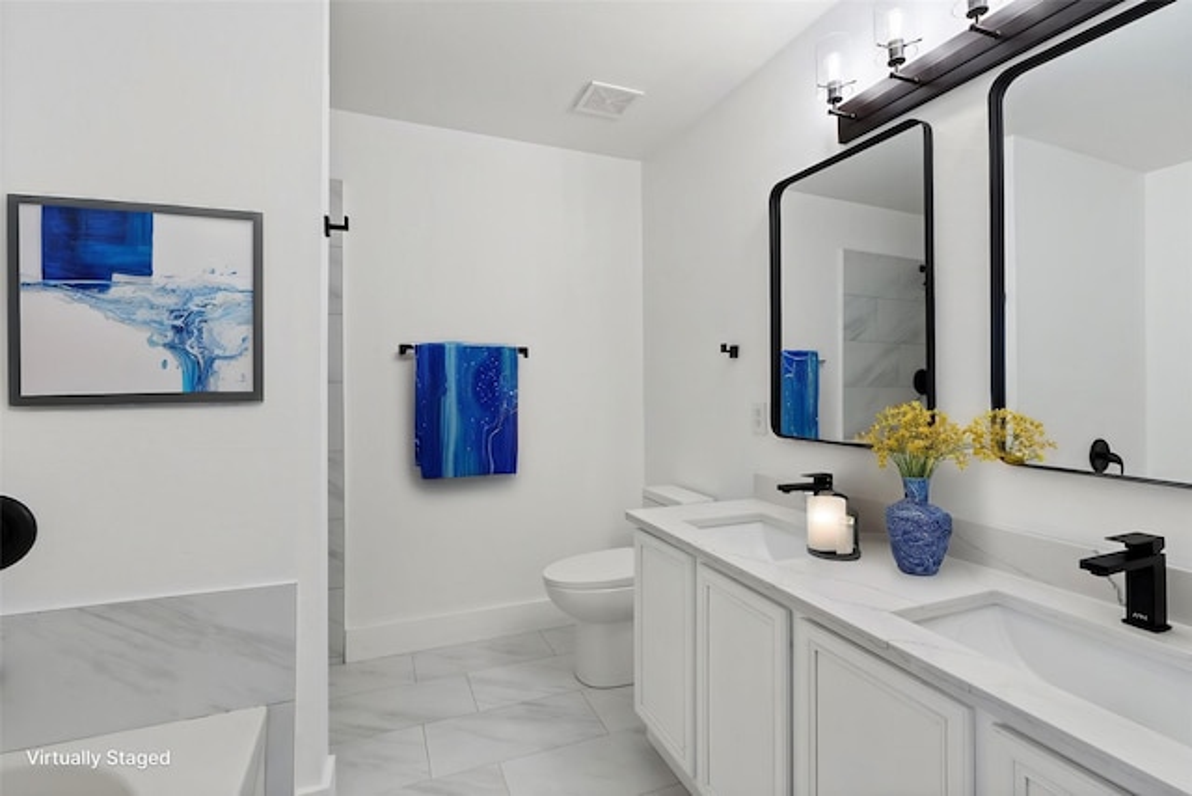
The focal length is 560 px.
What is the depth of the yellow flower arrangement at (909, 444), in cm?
136.1
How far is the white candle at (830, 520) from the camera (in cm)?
149.4
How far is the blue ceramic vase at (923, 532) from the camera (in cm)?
129.1
